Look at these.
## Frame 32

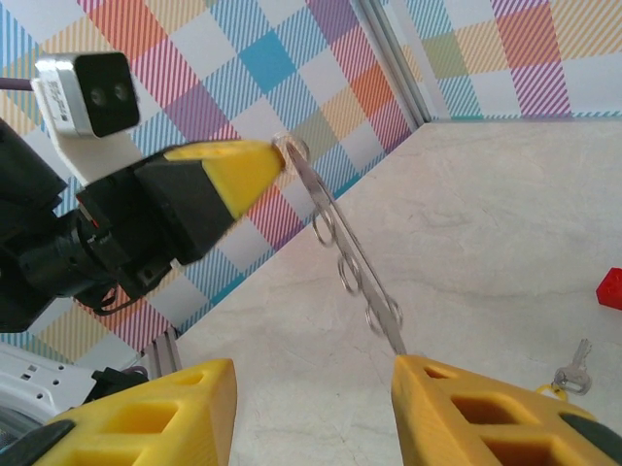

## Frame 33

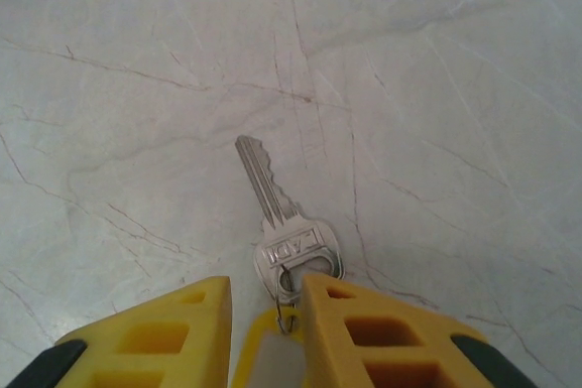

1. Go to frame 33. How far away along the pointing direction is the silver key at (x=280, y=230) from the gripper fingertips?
0.027m.
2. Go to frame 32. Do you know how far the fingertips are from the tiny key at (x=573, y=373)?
0.330m.
